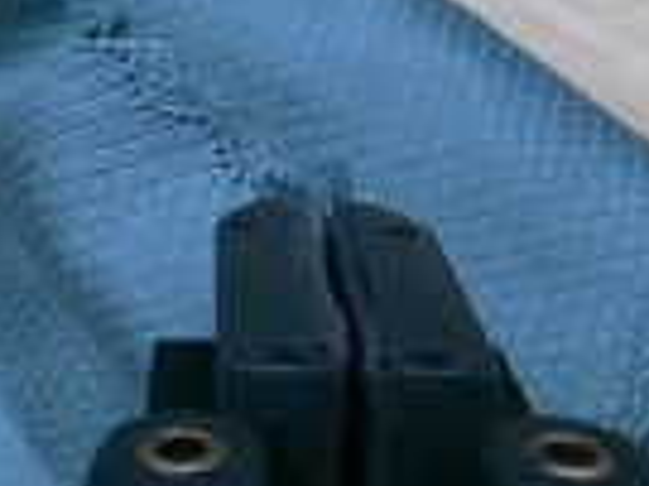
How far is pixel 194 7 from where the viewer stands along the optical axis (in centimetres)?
15.8

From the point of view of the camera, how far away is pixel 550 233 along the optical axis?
138 mm

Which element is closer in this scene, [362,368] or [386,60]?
[362,368]

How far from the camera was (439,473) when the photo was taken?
3.06 inches

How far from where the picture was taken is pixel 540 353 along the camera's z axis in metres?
0.13

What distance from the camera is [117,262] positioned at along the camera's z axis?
4.68 inches

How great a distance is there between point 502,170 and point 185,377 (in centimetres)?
7.2

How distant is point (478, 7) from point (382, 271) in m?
0.12

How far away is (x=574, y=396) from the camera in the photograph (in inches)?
5.00

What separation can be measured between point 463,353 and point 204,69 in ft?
0.27

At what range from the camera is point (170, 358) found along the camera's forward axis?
0.09 meters

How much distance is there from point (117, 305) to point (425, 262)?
0.04m

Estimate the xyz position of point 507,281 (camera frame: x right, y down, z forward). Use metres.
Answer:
(0.023, 0.005, 0.135)

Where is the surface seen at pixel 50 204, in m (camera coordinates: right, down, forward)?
(-0.033, -0.005, 0.123)

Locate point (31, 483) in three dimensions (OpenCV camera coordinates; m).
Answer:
(-0.040, 0.033, 0.140)

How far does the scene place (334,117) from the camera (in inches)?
5.80

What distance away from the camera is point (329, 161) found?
0.472ft

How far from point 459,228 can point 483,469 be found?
7.0 centimetres

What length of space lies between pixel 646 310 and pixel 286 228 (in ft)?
0.19
